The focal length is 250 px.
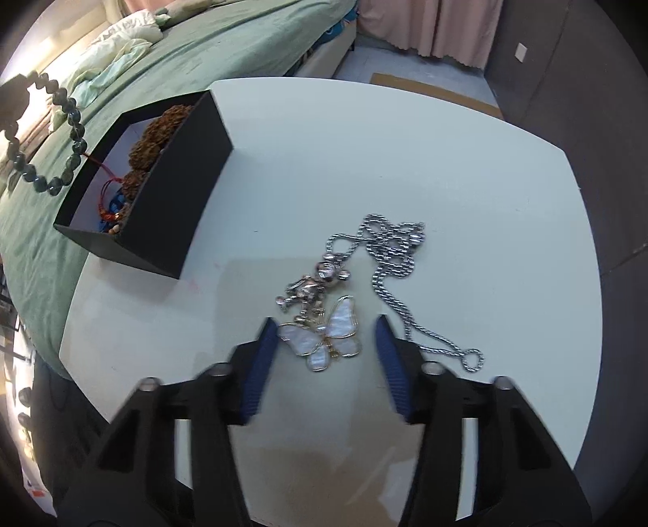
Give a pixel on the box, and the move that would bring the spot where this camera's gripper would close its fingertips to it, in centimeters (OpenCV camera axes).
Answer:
[182,194], offset (-8.9, -7.7, 0.2)

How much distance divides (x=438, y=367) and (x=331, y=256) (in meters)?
0.083

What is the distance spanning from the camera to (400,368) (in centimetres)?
8.1

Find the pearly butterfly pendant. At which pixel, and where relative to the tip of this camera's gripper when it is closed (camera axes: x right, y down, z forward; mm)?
[324, 337], offset (-2, 2, -6)

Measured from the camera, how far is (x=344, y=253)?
141 millimetres

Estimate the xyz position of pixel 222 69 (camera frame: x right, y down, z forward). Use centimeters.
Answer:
(-15.9, -29.6, 27.7)

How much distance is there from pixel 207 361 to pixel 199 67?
1.439 ft

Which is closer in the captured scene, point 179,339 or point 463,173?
point 179,339

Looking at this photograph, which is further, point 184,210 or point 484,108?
point 484,108

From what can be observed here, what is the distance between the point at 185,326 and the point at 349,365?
97 mm

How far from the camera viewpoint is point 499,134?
175mm

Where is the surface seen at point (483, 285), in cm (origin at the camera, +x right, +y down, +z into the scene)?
(9.5, 1.5, 12.8)

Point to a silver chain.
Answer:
[389, 251]

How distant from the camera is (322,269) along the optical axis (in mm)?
135

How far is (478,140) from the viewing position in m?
0.172

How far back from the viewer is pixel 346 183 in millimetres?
159

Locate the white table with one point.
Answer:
(365, 142)

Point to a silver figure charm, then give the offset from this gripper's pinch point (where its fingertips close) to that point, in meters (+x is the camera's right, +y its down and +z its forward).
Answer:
[312, 288], offset (-0.008, -0.022, 0.001)

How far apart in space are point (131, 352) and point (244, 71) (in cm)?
42.1

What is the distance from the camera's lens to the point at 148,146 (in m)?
0.101

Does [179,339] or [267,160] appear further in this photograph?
[267,160]

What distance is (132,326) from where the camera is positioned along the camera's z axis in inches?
5.00
